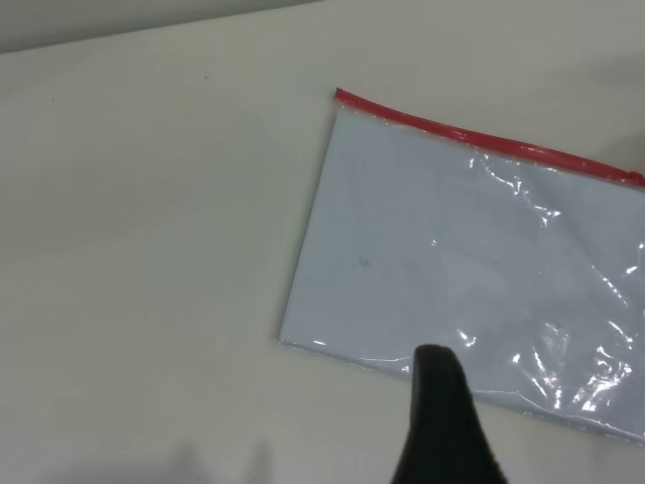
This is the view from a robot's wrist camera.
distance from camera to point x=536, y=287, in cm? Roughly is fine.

51 centimetres

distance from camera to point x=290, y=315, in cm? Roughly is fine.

47 centimetres

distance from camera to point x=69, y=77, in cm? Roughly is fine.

49 centimetres

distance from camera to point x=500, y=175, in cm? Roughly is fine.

54 centimetres

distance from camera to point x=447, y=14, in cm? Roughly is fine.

59 centimetres

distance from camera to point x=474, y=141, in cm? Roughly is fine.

53 centimetres

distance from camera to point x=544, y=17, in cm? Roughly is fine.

62 centimetres

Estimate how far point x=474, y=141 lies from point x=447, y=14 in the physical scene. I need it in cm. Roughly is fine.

15 centimetres

